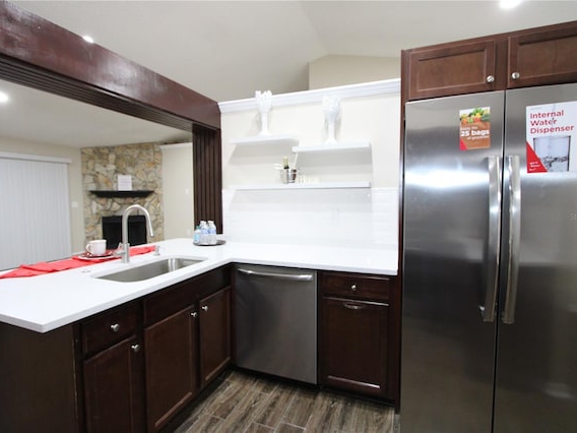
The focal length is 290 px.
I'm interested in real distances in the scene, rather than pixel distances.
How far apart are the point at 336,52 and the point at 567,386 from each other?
14.2ft

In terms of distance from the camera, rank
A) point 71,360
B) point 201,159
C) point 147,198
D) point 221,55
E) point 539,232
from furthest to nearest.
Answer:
point 147,198 → point 221,55 → point 201,159 → point 539,232 → point 71,360

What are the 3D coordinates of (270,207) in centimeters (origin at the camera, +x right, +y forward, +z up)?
(-18, 282, 8)

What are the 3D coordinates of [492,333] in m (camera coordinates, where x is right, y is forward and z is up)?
(1.04, 1.52, -0.60)

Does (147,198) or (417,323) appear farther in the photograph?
(147,198)

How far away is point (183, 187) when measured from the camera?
636cm

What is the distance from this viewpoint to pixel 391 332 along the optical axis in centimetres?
181

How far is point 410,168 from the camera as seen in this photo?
1.60 m

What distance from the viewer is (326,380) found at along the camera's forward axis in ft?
6.45

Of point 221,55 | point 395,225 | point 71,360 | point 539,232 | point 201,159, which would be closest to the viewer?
point 71,360

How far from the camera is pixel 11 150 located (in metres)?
5.40

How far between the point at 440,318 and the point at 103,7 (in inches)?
138

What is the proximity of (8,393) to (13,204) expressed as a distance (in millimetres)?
5823

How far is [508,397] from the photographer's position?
151 cm

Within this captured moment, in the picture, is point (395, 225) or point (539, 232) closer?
point (539, 232)

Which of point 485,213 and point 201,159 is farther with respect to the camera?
point 201,159

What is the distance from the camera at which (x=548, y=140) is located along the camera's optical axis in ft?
4.57

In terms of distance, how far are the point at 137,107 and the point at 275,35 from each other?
2.21 m

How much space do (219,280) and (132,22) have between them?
2607 mm

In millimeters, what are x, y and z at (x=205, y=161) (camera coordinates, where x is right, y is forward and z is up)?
(-865, 3002, 575)

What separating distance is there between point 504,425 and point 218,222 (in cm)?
255

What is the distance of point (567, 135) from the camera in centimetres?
138

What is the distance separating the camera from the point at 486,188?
147 centimetres
